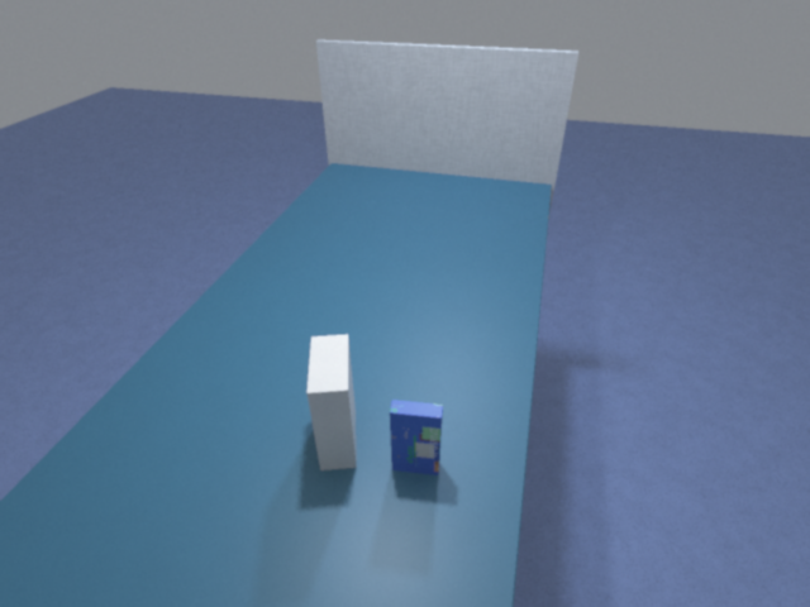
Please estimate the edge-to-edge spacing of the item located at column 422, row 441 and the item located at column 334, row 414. about 5.6 cm
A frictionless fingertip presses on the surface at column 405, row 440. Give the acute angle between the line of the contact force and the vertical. about 90 degrees
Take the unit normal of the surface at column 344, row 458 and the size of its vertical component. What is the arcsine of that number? about 0 degrees
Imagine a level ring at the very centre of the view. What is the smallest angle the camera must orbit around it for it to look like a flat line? about 37 degrees
